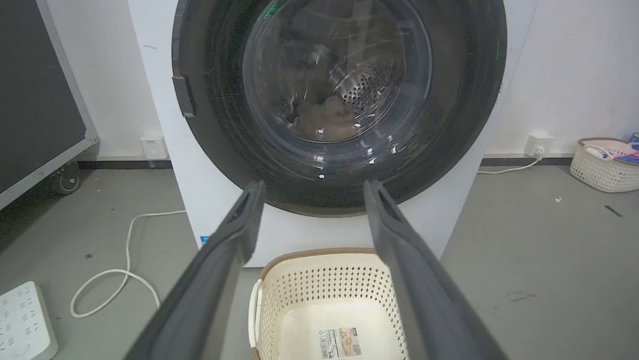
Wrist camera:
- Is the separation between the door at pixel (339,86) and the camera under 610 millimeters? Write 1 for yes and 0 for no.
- 1
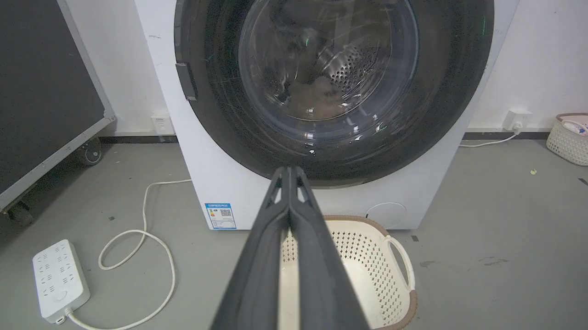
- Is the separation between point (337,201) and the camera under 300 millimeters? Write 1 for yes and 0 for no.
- 0
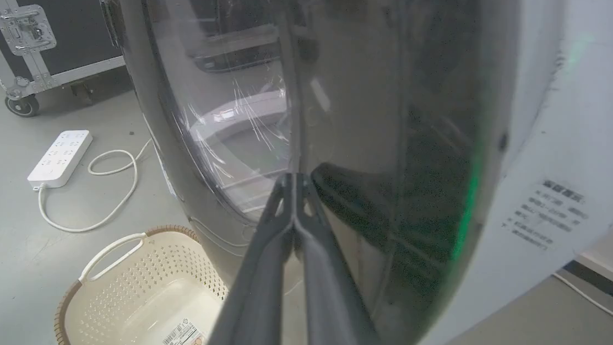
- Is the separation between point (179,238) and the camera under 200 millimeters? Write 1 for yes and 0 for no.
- 0
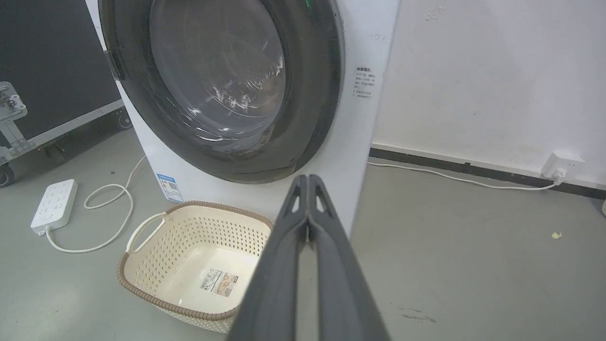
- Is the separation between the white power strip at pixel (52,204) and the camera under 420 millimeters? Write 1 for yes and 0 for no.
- 0
